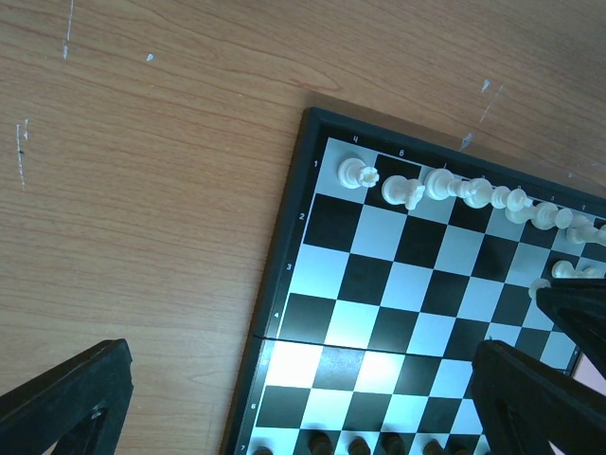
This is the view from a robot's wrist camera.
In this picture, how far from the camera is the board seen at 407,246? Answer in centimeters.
24.1
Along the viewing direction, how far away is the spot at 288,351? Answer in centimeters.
23.7
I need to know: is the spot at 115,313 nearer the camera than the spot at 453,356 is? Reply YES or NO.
YES
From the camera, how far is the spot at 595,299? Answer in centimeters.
20.0
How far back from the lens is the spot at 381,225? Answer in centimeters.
23.3
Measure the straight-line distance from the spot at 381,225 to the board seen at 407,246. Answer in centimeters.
2.5
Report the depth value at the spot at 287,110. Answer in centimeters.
22.0
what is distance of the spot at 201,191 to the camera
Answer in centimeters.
21.8
